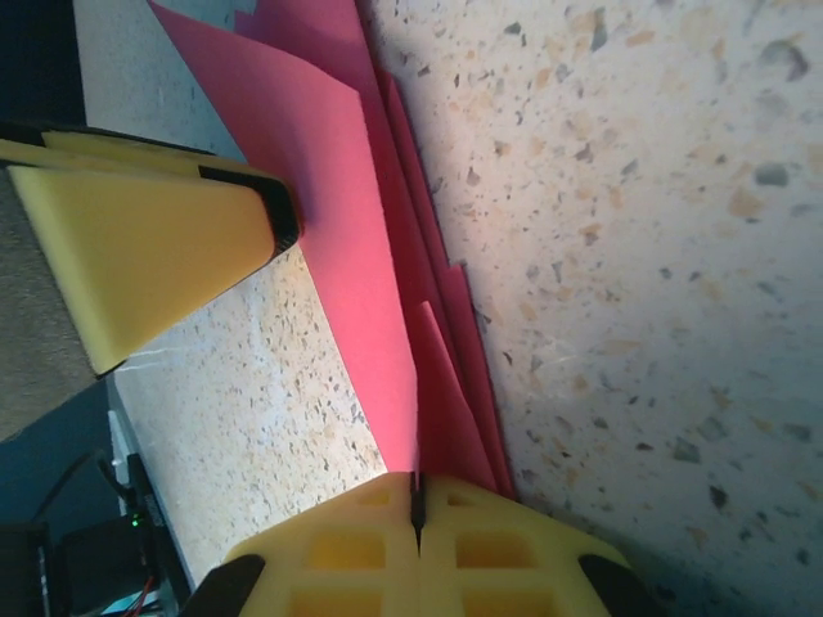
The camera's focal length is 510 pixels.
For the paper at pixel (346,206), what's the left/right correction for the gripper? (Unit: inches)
0.6 left
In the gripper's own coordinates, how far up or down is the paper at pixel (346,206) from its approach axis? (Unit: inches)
1.8 up
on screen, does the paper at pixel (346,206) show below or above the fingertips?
above
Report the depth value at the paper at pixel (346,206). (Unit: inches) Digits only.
4.1
